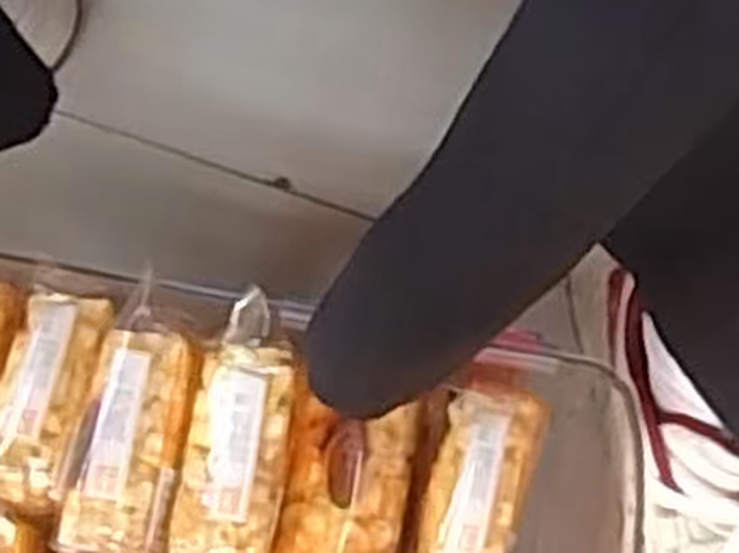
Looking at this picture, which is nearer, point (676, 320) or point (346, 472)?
point (676, 320)

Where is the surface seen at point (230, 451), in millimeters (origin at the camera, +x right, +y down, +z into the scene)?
(-46, 58, 411)

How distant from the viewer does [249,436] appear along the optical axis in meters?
0.41

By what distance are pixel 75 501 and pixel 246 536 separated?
5.7 centimetres

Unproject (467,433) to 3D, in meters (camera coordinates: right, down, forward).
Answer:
(0.033, 0.053, 0.416)

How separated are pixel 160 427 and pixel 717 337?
0.19 meters

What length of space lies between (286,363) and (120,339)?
0.189ft

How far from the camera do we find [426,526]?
16.30 inches

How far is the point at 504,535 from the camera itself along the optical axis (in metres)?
0.41

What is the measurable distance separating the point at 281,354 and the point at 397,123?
8.30 inches

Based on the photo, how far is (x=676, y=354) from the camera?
15.18 inches

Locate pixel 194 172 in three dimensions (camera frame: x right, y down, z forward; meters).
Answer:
(-0.078, -0.047, 0.549)

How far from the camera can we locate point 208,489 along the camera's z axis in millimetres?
406

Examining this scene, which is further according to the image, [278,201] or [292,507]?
[278,201]

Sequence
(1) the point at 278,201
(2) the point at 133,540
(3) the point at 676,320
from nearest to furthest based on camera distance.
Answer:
(3) the point at 676,320, (2) the point at 133,540, (1) the point at 278,201

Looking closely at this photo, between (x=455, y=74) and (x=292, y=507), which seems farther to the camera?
(x=455, y=74)

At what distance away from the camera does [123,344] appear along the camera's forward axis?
1.379 feet

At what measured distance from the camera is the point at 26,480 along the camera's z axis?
0.41 meters

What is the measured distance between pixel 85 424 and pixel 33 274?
2.25 inches

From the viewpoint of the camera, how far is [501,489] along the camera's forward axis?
0.41m

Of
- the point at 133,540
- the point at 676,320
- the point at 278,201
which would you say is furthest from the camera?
the point at 278,201

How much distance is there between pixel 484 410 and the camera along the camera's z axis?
1.363 feet

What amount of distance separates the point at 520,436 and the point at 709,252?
130 mm
